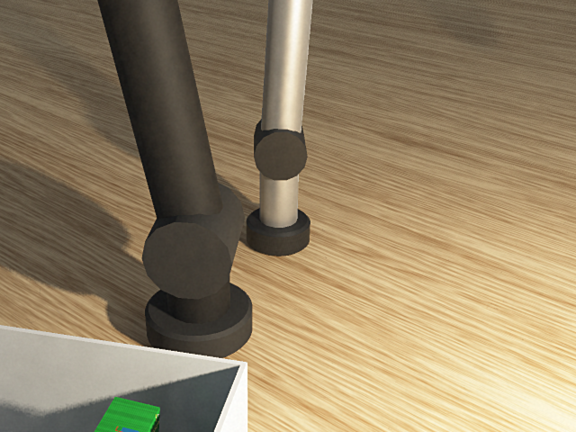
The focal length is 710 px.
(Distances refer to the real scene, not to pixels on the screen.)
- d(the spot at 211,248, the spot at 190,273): 3.6 cm
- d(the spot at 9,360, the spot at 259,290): 32.4 cm
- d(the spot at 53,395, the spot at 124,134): 73.4 cm
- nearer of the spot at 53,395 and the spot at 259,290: the spot at 53,395
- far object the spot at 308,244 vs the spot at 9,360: the spot at 308,244
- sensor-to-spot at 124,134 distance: 127.4 cm
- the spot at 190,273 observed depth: 68.9 cm
